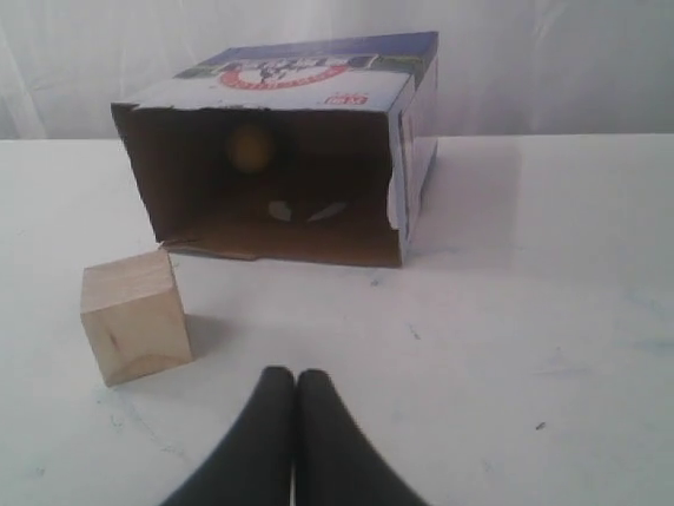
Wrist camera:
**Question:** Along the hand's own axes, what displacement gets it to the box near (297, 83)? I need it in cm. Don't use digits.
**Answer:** right by one centimetre, up by four centimetres, forward by forty-one centimetres

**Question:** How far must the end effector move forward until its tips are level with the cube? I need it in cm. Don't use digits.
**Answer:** twenty-four centimetres

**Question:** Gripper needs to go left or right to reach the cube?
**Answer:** left

